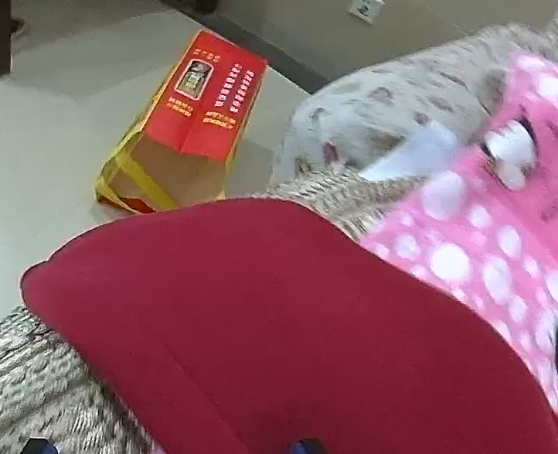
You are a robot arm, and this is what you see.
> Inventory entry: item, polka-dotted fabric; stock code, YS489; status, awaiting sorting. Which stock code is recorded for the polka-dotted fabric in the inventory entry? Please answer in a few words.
YS489
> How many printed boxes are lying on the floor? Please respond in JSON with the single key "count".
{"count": 1}
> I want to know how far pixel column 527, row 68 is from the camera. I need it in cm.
approximately 24.5 cm
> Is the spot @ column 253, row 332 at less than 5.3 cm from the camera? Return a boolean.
false
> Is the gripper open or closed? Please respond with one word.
Open
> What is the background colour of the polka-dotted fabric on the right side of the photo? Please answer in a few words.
Pink
